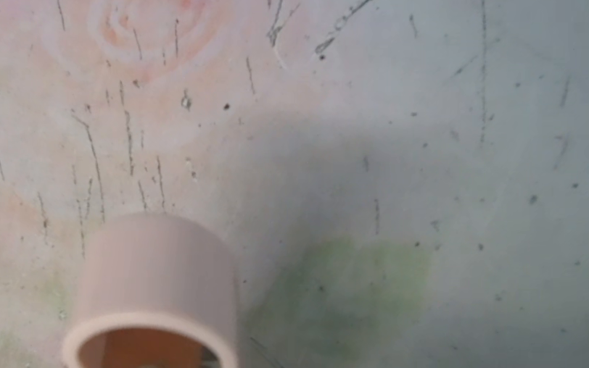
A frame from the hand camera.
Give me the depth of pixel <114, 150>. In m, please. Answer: 0.13 m
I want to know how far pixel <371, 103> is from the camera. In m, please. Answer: 0.14 m
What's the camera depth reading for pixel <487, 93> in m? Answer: 0.14 m
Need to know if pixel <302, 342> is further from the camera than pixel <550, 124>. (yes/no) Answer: No
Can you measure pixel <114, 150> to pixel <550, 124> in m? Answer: 0.11 m
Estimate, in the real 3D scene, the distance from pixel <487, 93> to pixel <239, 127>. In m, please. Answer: 0.06 m
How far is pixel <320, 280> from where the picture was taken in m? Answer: 0.12 m
